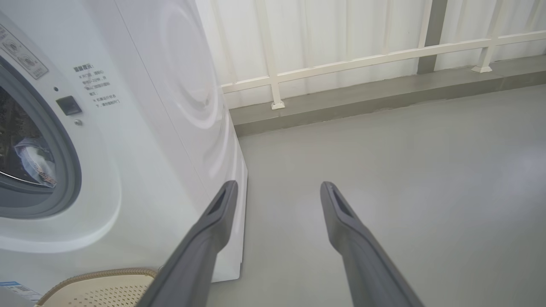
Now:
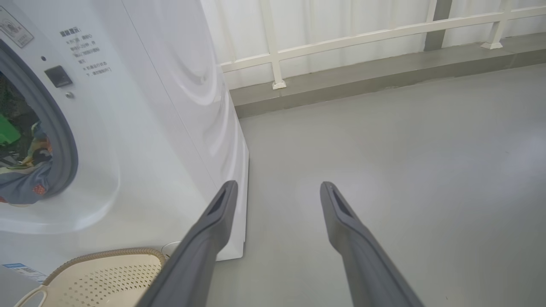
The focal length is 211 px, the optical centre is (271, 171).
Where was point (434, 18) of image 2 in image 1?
[425, 44]
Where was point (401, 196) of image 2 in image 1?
[397, 217]
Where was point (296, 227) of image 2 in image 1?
[293, 248]
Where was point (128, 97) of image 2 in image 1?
[134, 126]
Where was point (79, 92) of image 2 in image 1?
[88, 120]
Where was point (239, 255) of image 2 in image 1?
[236, 276]
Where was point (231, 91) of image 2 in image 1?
[231, 111]
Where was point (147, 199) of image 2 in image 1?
[146, 220]
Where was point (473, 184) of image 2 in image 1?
[468, 205]
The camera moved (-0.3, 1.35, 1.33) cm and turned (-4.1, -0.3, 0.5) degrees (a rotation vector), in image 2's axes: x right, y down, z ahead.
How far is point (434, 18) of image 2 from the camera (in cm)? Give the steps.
In image 1: (425, 44)
Lens distortion: too large to triangulate
Depth ~ 100.1 cm
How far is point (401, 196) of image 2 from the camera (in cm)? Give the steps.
In image 1: (397, 217)
Lens distortion: small
Without the rotation = (397, 217) rotated by (4.1, 0.3, -0.5) degrees = (397, 200)
Shift in x = 397 - 401 = -4 px, too small to triangulate
Depth ~ 58.7 cm
